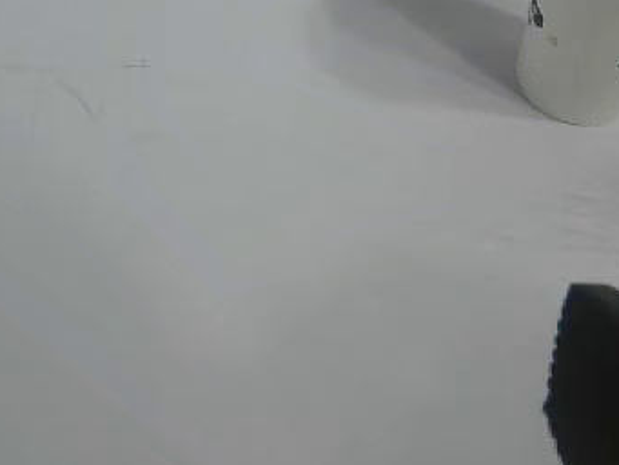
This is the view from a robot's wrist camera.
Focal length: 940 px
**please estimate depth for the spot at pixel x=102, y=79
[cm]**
about 44.9 cm

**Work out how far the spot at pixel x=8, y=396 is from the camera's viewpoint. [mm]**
about 358 mm

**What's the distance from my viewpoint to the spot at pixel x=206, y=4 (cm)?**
about 48.4 cm

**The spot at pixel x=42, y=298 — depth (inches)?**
about 15.0 in

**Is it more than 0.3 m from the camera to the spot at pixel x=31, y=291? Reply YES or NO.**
YES

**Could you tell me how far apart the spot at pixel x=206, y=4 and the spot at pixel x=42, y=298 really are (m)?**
about 0.188 m

